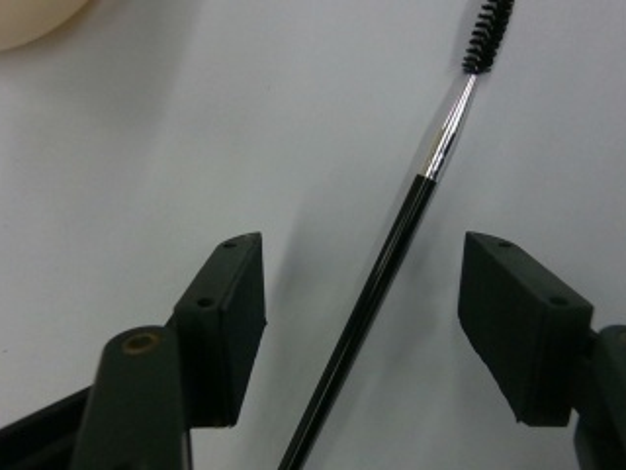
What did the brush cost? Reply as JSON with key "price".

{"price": "can't tell from the photo"}

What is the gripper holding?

The gripper isn't holding anything; its jaws are open.

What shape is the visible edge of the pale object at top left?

Curved and rounded

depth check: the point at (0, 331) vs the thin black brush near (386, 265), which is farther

The point at (0, 331).

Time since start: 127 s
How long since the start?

It has been 127 s since the start.

